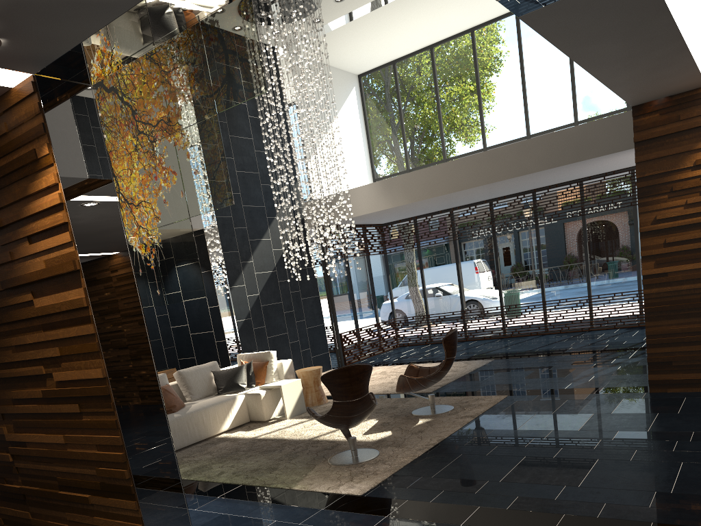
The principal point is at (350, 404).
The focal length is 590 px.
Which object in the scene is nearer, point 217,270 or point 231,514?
point 231,514

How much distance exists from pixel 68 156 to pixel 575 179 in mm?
9988

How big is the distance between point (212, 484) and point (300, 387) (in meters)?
2.74

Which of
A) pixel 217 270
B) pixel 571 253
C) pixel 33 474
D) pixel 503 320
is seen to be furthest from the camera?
pixel 503 320

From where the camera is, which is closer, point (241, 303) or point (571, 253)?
point (241, 303)

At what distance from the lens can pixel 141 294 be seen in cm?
473

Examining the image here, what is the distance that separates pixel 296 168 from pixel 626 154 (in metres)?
4.94

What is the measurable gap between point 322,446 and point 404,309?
8.04m

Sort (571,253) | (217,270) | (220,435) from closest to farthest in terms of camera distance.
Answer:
(220,435), (217,270), (571,253)

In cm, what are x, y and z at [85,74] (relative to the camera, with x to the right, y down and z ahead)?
(-132, -164, 294)

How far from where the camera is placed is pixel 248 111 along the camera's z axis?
10051mm

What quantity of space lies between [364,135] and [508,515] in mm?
11283

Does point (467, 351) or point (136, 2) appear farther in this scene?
point (467, 351)

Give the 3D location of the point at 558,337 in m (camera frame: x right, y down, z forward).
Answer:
(3.92, -1.26, 11.13)

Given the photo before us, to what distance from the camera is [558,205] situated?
438 inches

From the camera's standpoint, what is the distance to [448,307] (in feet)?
42.4

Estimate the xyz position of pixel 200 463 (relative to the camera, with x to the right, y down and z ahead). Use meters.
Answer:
(-1.59, 0.62, 6.24)

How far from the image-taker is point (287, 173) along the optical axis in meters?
10.8

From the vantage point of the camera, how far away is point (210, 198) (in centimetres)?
405

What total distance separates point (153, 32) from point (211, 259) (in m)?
6.89

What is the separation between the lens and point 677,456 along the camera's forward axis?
4.29 m

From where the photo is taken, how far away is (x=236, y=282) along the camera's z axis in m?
9.76

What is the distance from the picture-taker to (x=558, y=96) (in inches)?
420
